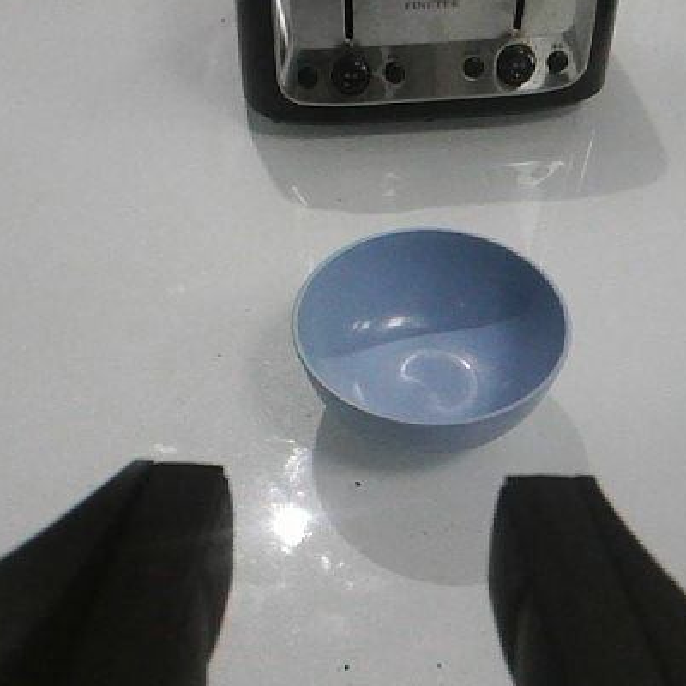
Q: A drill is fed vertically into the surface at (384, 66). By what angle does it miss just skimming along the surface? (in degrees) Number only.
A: 22
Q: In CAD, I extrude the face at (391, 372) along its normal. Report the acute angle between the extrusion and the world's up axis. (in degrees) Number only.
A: 3
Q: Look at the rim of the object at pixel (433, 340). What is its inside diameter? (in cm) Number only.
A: 12.8
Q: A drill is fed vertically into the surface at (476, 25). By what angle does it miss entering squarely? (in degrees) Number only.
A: 89
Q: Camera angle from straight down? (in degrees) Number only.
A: 43
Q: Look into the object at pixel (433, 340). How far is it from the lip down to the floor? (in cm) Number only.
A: 4.9
